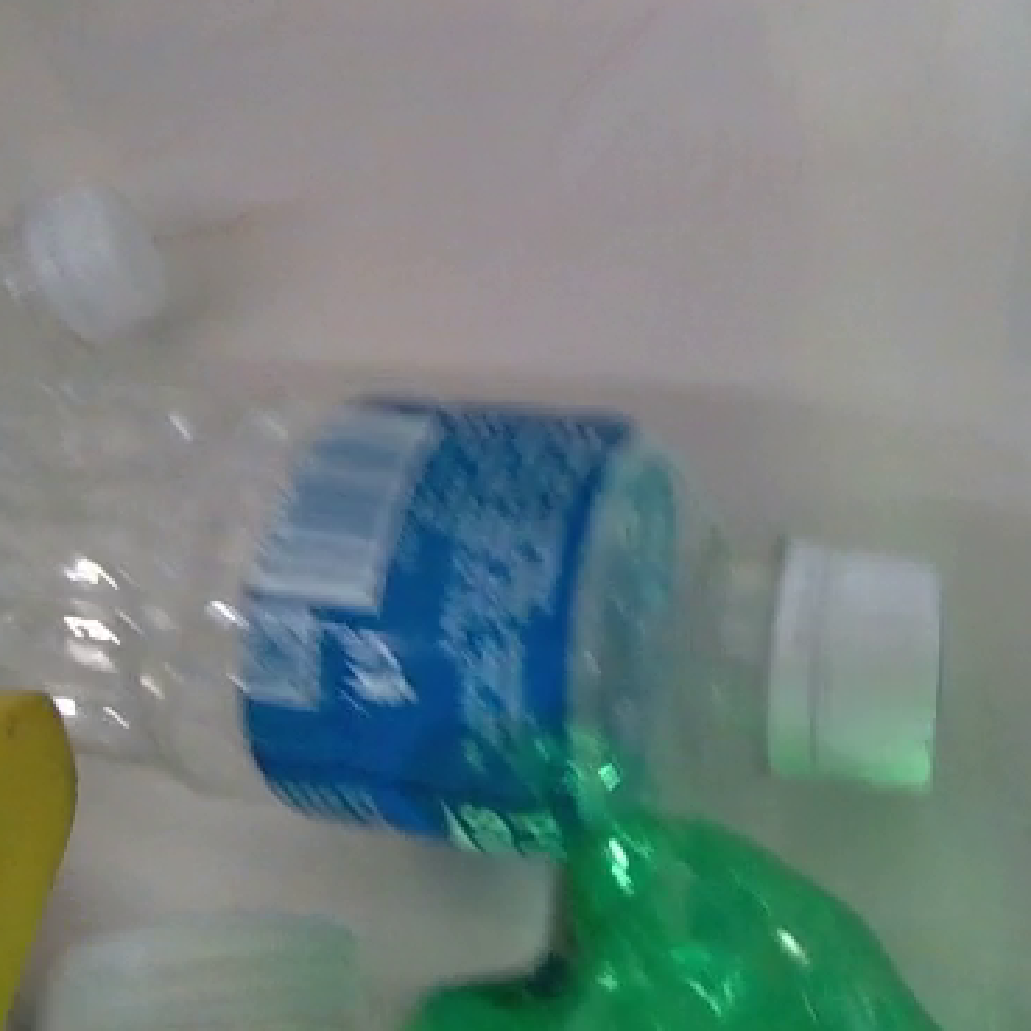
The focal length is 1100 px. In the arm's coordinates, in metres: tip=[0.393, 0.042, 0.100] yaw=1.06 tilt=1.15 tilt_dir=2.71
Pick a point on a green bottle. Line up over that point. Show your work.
Green bottle: at (685, 934)
Spot straight below the gripper: (667, 864)
Gap right in the image ≈ 0.002 m
Gap up in the image ≈ -0.007 m
Image right, in the arm's axes = (cos(yaw), sin(yaw)) = (cos(1.06), sin(1.06)) = (0.489, 0.872)
Image up, in the arm's axes = (-sin(yaw), cos(yaw)) = (-0.872, 0.489)
Move = gap right × image right + gap up × image up = 0.002 × (0.489, 0.872) + (-0.007) × (-0.872, 0.489) = (0.007, -0.002) m
Goal = tip + move = (0.393, 0.042) + (0.007, -0.002) = (0.400, 0.040) m
Length of the move = √(0.007² + (-0.002)²) = 0.007 m
Lined up before moving (within 0.02 m)? 0.007 < 0.02, so yes
